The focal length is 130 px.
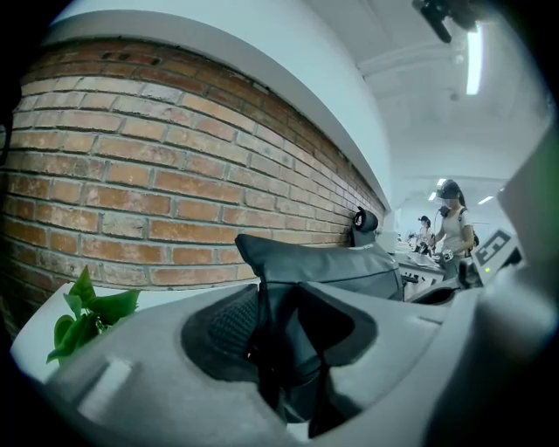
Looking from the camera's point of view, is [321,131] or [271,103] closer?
[271,103]

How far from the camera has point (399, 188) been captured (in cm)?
181.7

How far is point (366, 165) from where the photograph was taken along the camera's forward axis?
0.750m

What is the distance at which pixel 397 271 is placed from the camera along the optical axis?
0.162 m

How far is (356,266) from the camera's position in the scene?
14.2cm

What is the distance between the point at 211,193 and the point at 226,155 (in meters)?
0.114

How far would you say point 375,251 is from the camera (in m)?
0.189

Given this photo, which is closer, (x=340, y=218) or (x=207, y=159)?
(x=207, y=159)

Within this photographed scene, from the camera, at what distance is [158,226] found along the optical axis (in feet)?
0.794

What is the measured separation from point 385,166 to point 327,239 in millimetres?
1367

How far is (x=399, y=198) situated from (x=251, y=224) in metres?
2.671

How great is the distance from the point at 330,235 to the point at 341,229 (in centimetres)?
14.3

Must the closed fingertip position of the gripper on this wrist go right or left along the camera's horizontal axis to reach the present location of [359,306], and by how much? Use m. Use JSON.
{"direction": "right", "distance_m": 0.034}

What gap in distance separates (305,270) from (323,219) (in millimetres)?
586

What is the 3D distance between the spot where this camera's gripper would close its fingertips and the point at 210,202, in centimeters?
29.7

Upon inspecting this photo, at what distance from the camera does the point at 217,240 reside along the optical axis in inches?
13.34

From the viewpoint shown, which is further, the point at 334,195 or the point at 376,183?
the point at 376,183

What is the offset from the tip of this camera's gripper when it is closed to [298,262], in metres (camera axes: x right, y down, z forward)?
(0.010, -0.016, 0.007)

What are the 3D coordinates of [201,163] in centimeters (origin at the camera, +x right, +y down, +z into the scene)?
(-19.7, -14.7, 29.0)

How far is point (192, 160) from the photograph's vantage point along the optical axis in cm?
27.6

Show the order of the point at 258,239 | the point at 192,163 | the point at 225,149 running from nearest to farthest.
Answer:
the point at 258,239, the point at 192,163, the point at 225,149

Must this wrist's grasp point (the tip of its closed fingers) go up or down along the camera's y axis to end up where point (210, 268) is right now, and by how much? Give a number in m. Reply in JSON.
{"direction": "down", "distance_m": 0.077}

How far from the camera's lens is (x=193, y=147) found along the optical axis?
271mm

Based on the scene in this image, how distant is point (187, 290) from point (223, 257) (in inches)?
5.38

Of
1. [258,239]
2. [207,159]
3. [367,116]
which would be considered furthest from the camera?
[367,116]

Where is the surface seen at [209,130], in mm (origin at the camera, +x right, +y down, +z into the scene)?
(-187, -245, 288)

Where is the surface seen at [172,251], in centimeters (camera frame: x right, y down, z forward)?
(-25.9, 7.4, 26.6)
